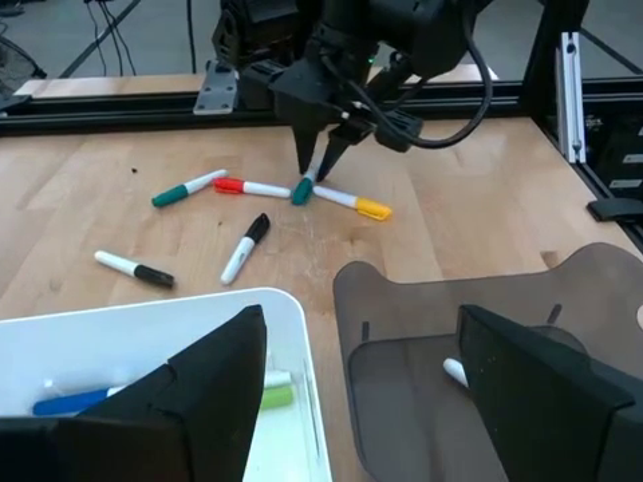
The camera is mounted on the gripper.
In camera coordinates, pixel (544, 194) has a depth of 45 cm.
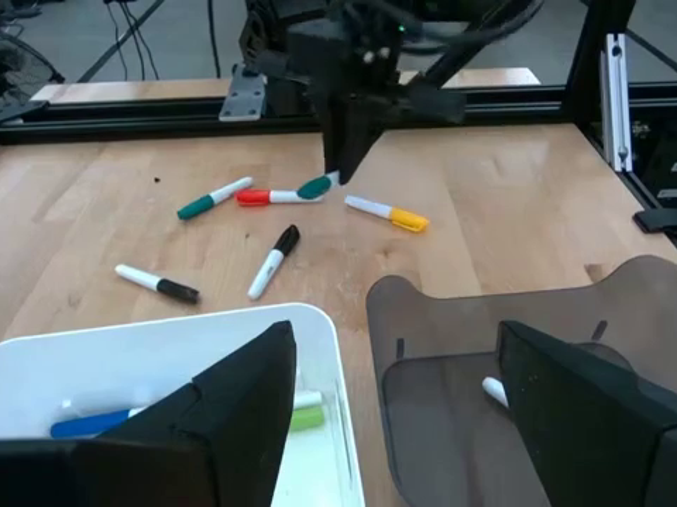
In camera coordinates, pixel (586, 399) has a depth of 7 cm.
